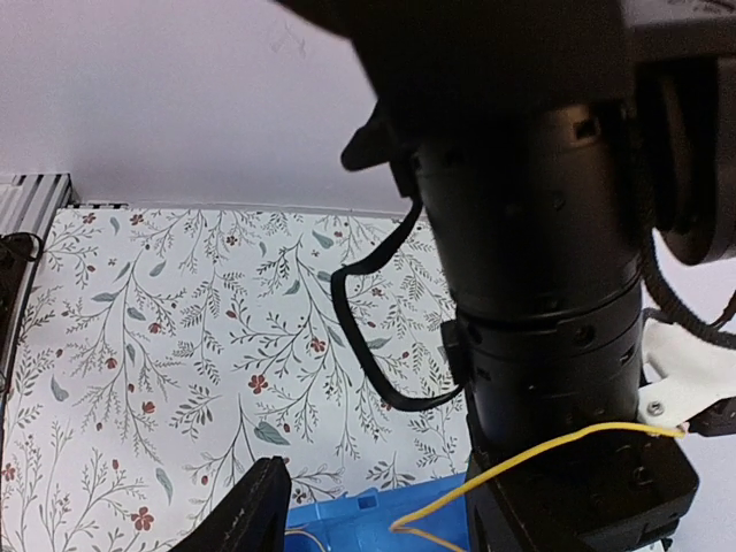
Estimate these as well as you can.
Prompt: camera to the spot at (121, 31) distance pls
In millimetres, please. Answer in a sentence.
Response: The camera sees the spot at (121, 31) at a depth of 307mm.

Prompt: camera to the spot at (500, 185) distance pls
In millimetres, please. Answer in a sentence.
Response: The camera sees the spot at (500, 185) at a depth of 72mm.

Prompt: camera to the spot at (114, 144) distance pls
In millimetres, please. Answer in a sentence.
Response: The camera sees the spot at (114, 144) at a depth of 410mm.

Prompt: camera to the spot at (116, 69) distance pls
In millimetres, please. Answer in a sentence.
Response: The camera sees the spot at (116, 69) at a depth of 339mm.

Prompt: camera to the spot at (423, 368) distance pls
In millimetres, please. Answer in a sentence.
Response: The camera sees the spot at (423, 368) at a depth of 415mm.

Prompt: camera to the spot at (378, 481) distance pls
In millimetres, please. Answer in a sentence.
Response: The camera sees the spot at (378, 481) at a depth of 319mm.

